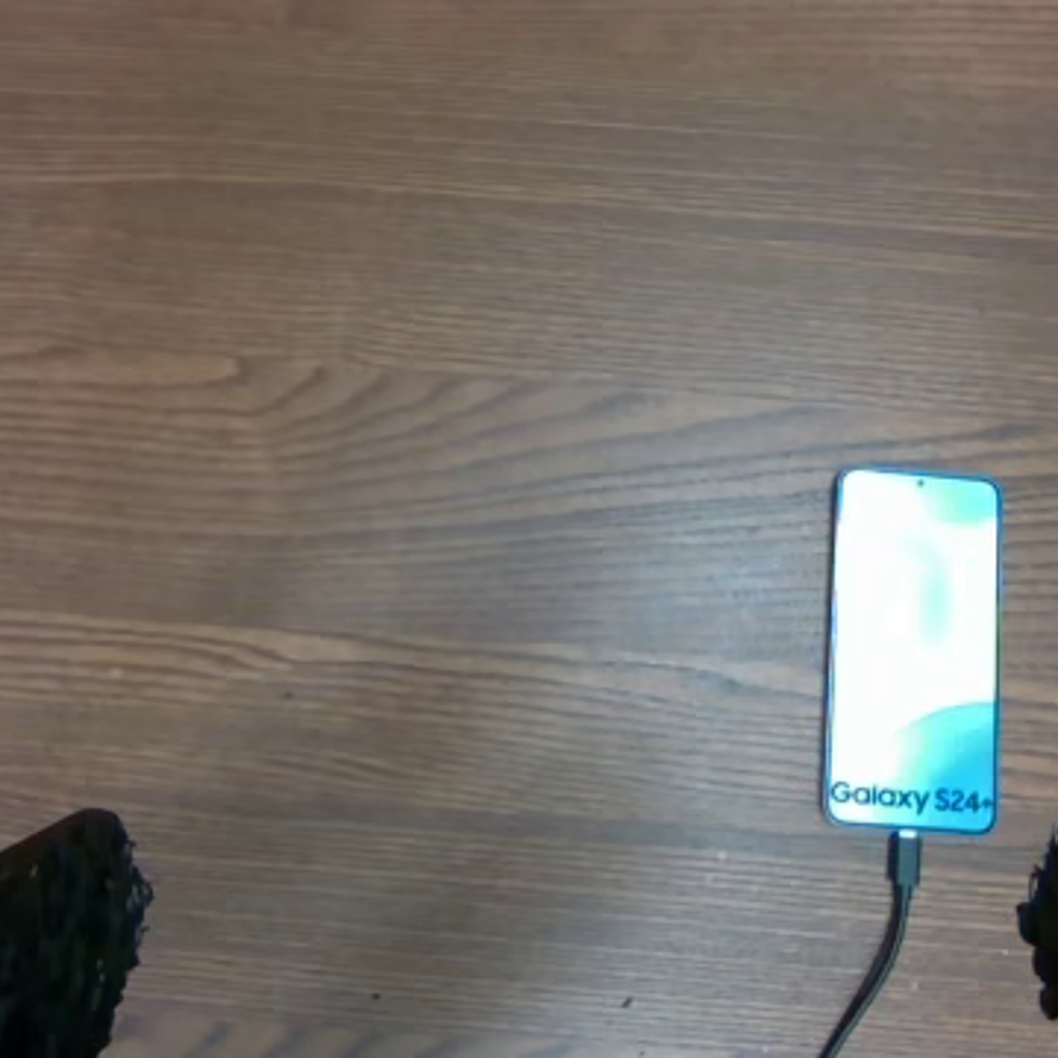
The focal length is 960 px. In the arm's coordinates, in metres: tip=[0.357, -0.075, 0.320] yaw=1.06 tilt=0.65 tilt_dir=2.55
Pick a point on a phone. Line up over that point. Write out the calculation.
Phone: at (912, 680)
Spot straight below the gripper: (551, 749)
Gap right in the picture ~ 0.157 m
Gap up in the picture ~ 0.032 m
Picture right, in the arm's axes = (cos(yaw), sin(yaw)) = (cos(1.06), sin(1.06)) = (0.489, 0.872)
Picture up, in the arm's axes = (-sin(yaw), cos(yaw)) = (-0.872, 0.489)
Move = gap right * picture right + gap up * picture up = 0.157 * (0.489, 0.872) + 0.032 * (-0.872, 0.489) = (0.049, 0.153) m
Goal = tip + move = (0.357, -0.075) + (0.049, 0.153) = (0.406, 0.078) m
Distance to move = sqrt(0.049**2 + 0.153**2) = 0.161 m
Lined up before the move (within 0.02 m)? 0.161 >= 0.02, so no
